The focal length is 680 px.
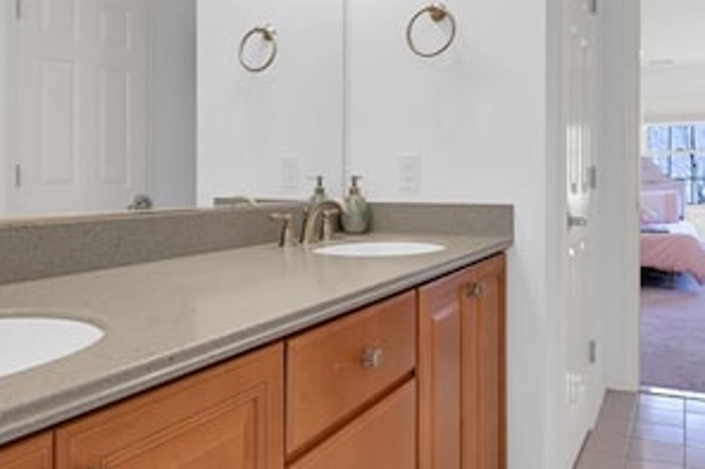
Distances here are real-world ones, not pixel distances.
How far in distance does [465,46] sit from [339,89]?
0.43 m

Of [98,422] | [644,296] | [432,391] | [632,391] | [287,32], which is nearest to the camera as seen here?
[98,422]

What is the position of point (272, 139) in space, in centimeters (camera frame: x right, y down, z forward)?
(-23, -28, 195)

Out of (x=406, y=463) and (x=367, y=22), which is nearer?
(x=406, y=463)

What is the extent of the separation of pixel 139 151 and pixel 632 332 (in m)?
2.74

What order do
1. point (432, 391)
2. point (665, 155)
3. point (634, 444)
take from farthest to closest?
point (665, 155)
point (634, 444)
point (432, 391)

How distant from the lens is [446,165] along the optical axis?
213cm

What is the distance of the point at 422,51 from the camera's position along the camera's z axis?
2147 mm

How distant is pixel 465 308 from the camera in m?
1.69

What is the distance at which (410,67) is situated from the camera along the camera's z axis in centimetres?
216

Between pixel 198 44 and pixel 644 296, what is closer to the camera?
pixel 198 44

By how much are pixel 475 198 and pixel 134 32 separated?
1123 mm

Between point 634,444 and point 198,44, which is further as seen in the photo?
point 634,444

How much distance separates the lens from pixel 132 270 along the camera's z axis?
139 cm

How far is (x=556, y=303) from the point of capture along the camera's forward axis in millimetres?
2140

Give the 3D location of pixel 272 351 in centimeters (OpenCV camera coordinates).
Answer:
(-11, 16, 94)

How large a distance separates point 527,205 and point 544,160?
141 millimetres

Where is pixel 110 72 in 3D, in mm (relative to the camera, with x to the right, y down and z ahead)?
(-497, -334, 1370)

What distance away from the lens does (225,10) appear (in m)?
1.71

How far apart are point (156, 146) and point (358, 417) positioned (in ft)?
2.43

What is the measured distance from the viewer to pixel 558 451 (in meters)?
2.20

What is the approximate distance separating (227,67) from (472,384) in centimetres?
103

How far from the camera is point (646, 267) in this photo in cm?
663
